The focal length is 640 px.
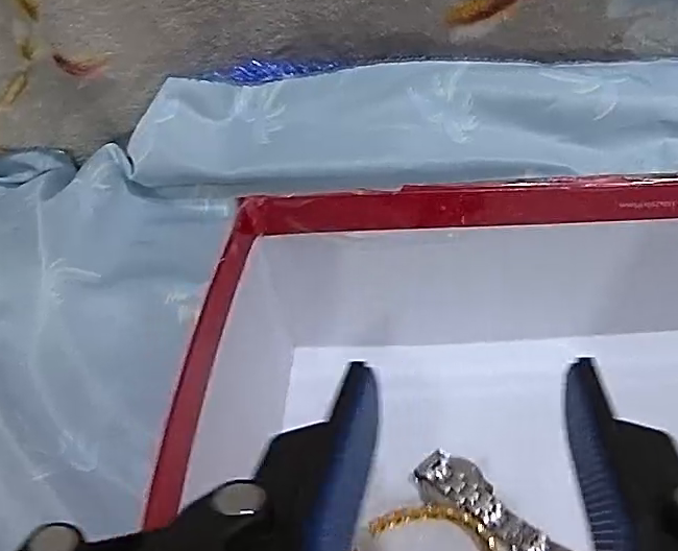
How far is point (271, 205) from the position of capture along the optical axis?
0.807 ft

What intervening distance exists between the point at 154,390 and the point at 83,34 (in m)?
0.22

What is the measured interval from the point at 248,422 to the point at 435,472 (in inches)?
2.94

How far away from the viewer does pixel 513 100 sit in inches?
12.99

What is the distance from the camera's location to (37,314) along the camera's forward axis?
0.32 meters

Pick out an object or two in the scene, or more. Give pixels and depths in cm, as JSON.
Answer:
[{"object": "silver watch", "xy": [506, 524], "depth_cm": 22.4}]

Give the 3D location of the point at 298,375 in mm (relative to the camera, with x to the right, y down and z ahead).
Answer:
(-19, 46, 293)

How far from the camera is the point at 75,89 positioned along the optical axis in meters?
0.39

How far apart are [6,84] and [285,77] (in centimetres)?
20.5

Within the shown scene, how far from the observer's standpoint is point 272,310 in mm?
269

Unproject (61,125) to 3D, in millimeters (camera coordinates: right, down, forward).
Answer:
(-201, -99, 417)

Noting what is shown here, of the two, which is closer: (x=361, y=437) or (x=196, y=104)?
(x=361, y=437)

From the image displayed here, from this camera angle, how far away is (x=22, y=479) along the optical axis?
0.27 m

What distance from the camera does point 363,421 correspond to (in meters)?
0.11

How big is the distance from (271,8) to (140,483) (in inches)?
10.20

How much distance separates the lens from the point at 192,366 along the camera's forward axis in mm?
197

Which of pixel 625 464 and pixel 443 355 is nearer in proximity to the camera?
pixel 625 464

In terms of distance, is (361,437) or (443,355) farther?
(443,355)
